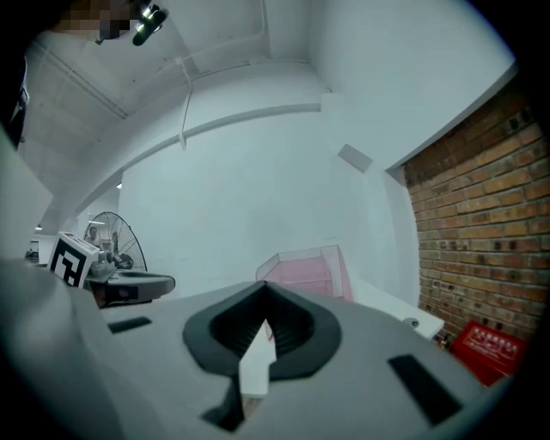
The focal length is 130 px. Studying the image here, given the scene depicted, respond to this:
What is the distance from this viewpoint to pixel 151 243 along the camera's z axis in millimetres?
877

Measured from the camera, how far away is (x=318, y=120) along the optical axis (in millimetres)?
863

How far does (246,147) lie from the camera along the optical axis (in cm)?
87.9

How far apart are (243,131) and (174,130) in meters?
0.703

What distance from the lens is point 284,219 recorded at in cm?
80.0

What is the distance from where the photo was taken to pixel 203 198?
864 mm

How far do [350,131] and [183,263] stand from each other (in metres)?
1.480

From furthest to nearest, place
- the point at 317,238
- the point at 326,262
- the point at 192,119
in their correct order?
the point at 192,119 > the point at 317,238 > the point at 326,262

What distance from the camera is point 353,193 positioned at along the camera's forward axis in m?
0.779

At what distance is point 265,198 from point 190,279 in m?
0.804

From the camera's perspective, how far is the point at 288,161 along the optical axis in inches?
33.11

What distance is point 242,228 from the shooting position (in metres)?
0.819

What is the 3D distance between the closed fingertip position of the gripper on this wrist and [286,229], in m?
0.693

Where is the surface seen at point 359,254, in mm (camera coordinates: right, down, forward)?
(568, 222, 730)

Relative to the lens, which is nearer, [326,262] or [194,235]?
[326,262]

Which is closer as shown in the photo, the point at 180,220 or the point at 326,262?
the point at 326,262

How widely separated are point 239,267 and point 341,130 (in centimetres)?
113.2

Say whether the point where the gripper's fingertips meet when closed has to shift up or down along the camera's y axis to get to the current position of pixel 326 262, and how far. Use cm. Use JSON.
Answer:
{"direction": "down", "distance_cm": 15.9}

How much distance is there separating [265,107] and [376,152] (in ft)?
2.866

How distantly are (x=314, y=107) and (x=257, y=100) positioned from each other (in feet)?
1.589

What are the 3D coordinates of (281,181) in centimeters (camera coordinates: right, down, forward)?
(6.5, -25.3, 82.9)

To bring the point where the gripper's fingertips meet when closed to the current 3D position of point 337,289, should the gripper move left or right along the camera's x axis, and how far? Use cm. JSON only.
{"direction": "right", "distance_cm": 34.8}

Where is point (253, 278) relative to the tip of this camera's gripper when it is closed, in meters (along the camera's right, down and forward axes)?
(-0.109, 0.317, 0.671)

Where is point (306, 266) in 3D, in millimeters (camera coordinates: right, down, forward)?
(179, 238, 632)

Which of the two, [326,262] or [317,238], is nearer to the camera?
[326,262]

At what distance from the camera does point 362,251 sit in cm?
73.1

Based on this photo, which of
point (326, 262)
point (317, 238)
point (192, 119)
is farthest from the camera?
point (192, 119)
